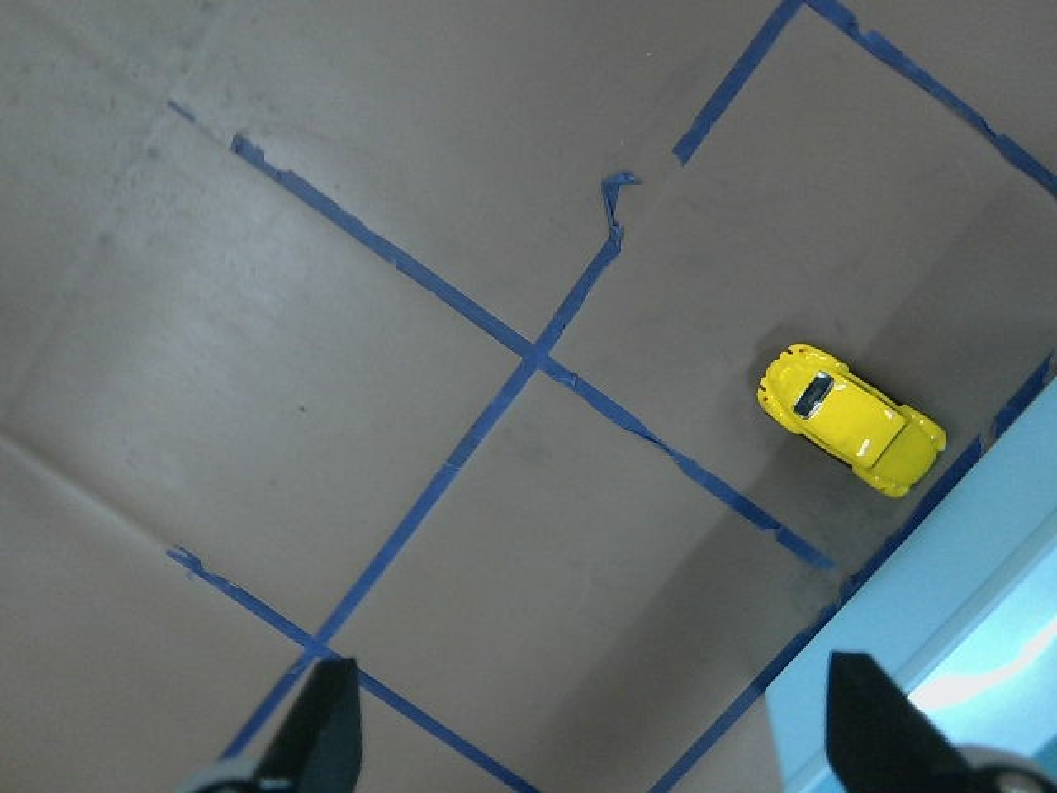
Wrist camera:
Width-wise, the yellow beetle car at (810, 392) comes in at 4 centimetres.
